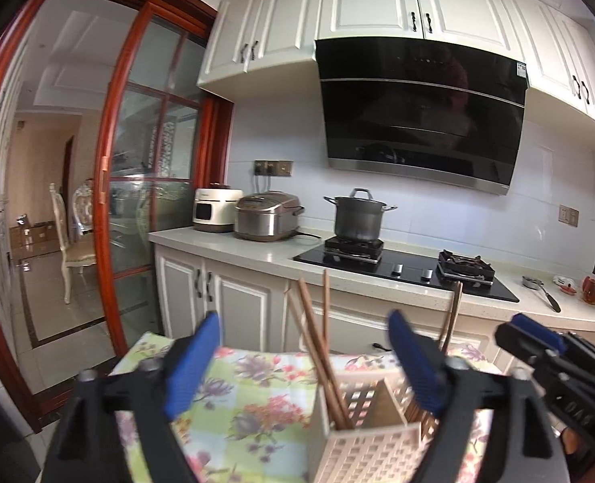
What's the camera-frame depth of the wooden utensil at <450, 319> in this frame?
9.3 inches
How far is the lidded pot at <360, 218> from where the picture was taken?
35.4 inches
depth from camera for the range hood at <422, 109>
32.5 inches
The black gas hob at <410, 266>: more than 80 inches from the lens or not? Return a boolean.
False
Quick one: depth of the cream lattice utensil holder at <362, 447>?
6.0 inches
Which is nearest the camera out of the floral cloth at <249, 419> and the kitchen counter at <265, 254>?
The floral cloth
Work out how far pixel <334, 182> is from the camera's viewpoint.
50.4 inches
